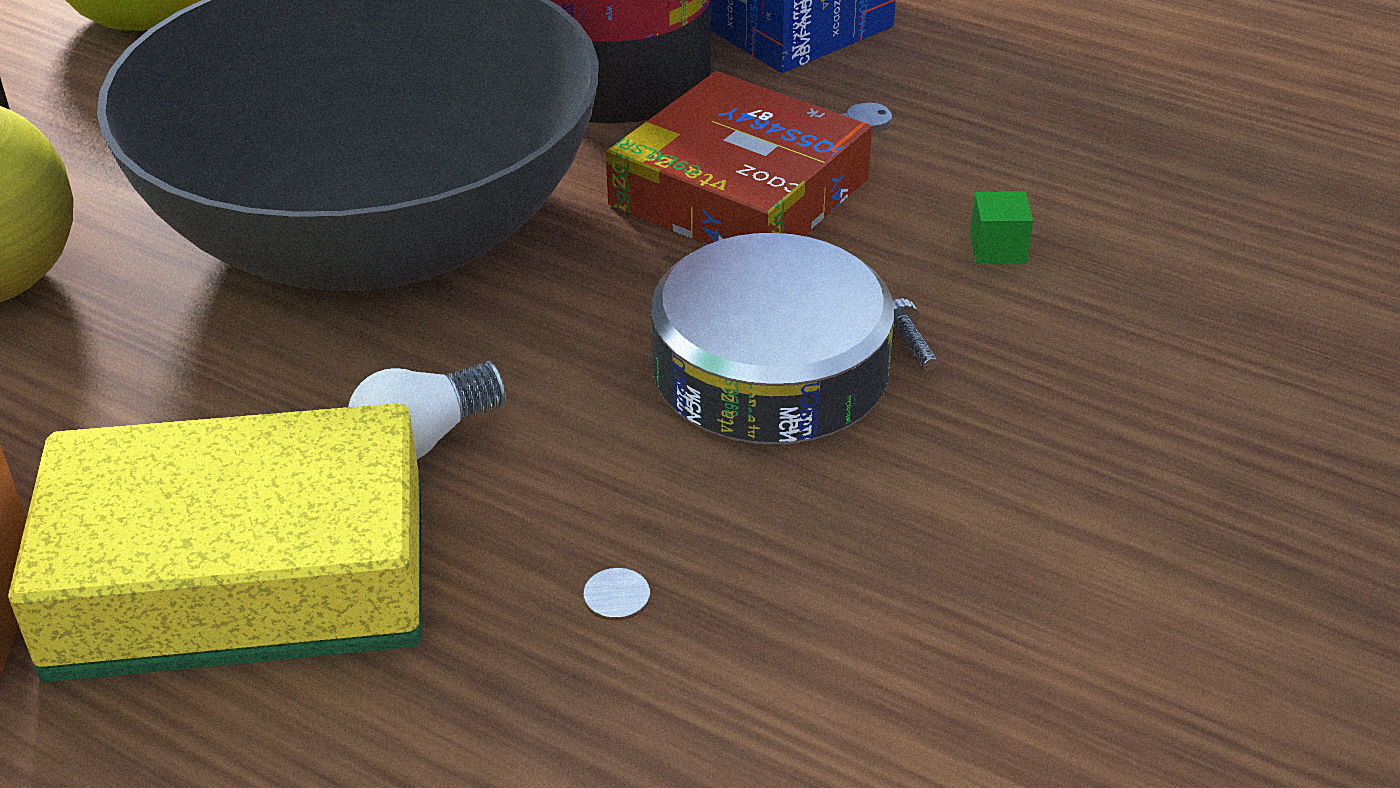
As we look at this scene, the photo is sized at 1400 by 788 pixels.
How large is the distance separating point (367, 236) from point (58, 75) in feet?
0.92

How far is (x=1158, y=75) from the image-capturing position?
786 mm

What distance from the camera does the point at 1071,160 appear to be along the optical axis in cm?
73.2

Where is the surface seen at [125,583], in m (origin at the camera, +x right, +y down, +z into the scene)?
(-0.165, 0.054, 0.495)

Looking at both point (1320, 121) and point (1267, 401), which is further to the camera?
point (1320, 121)

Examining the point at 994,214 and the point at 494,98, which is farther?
the point at 494,98

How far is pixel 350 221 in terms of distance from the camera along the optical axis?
585 millimetres

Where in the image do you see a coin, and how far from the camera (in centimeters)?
(616, 594), 54.0 centimeters

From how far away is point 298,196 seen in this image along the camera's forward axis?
70.6cm

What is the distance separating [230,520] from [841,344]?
8.12 inches

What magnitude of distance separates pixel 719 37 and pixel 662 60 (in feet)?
0.26

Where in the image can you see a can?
[771,338]

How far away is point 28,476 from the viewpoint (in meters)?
0.58

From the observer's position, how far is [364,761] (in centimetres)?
49.3

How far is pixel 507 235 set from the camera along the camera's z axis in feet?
2.11

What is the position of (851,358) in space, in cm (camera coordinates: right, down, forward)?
(5.1, -1.2, 58.0)

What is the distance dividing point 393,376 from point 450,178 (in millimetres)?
164

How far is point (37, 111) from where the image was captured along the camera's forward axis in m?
0.77

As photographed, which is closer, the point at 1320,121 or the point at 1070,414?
the point at 1070,414
